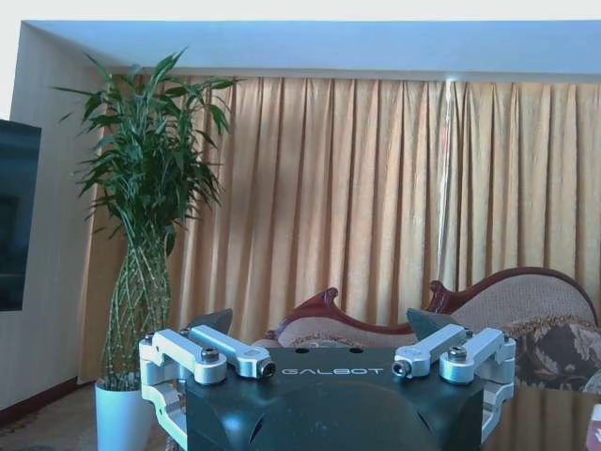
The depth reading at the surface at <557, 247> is 2.5 metres.
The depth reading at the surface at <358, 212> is 2.6 metres.
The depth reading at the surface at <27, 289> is 2.2 metres.
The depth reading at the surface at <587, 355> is 1.6 metres.
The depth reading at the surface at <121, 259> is 2.7 metres.
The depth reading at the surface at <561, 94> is 2.6 metres.
